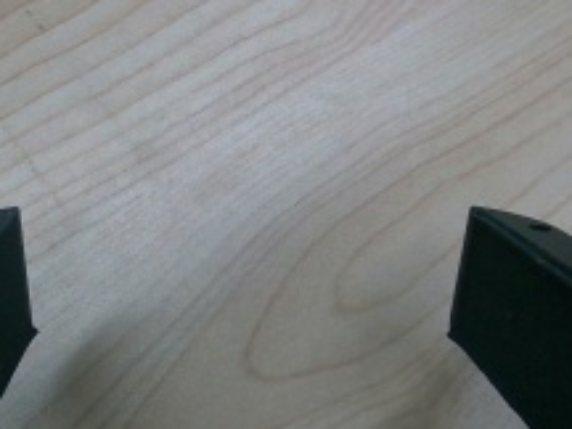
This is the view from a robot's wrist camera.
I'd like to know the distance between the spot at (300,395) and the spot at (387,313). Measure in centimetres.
2.4
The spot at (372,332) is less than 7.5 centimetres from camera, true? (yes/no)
no
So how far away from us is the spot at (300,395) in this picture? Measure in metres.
0.107
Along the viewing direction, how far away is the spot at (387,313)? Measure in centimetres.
11.5
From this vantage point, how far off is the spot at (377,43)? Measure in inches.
5.7
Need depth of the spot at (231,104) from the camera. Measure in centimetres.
13.5
